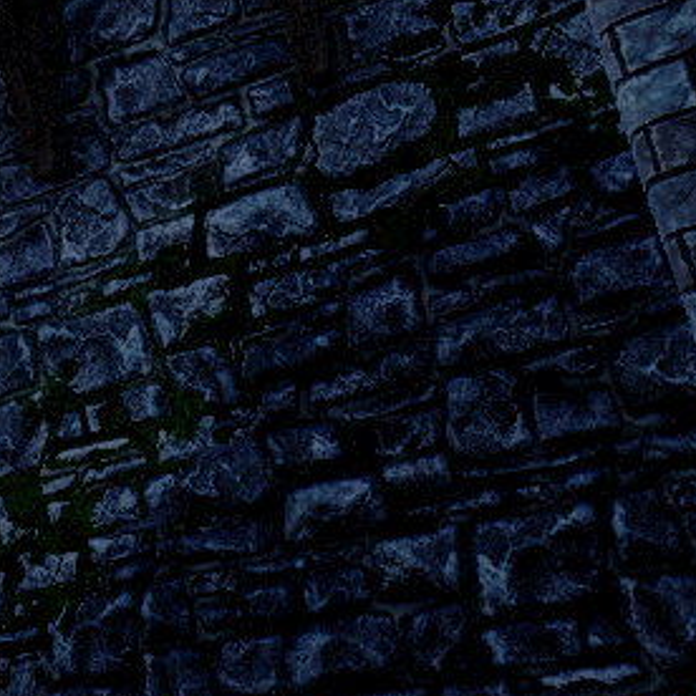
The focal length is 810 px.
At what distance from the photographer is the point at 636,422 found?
416 centimetres

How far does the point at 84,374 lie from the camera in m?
5.75

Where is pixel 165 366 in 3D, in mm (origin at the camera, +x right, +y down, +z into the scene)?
(-1198, 76, 5543)

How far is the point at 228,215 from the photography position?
5.38 m

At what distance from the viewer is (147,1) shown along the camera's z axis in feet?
18.3

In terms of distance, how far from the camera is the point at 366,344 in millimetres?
4979

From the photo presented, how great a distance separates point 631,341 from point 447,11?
237 cm

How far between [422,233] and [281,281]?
0.99 meters

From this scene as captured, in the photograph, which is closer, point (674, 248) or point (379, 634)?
point (674, 248)

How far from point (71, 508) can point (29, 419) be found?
0.68 m

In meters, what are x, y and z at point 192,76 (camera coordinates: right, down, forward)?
(-1.08, -1.91, 5.46)

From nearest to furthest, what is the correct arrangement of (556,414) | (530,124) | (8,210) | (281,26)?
(556,414) < (530,124) < (281,26) < (8,210)

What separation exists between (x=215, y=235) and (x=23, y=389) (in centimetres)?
178

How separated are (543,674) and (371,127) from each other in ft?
10.5

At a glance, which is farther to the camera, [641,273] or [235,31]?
[235,31]

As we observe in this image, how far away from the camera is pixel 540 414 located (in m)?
4.42

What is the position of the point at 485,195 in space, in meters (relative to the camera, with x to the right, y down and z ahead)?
(0.84, -0.95, 4.78)

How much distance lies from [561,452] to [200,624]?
98.7 inches

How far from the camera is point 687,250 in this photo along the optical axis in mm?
2081

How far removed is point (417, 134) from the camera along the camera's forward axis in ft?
16.2

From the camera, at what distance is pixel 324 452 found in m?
5.02

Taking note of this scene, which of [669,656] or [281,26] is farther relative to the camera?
[281,26]

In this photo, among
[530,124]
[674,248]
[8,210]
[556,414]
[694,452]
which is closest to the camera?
[674,248]
